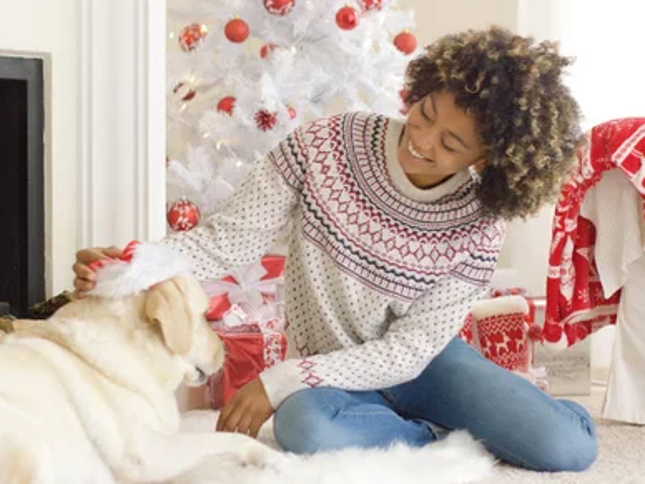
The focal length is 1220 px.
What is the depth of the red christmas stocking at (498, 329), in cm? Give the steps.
Endpoints: (509, 295), (509, 370)
True size ≈ 19.0 cm
Size in pixels = 370 - 295 = 75 px
Depth = focal length * true size / size in pixels = 1220 * 19.0 / 75 = 309.1 cm
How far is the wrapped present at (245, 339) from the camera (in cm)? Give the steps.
Endpoints: (283, 255), (212, 407)
True size ≈ 41.8 cm
Size in pixels = sqrt((283 - 212)^2 + (407 - 255)^2) = 168 px
Depth = focal length * true size / size in pixels = 1220 * 41.8 / 168 = 303.5 cm
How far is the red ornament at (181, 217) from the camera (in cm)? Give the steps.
Endpoints: (166, 215), (200, 215)
True size ≈ 9.4 cm
Size in pixels = 200 - 166 = 34 px
Depth = focal length * true size / size in pixels = 1220 * 9.4 / 34 = 337.3 cm
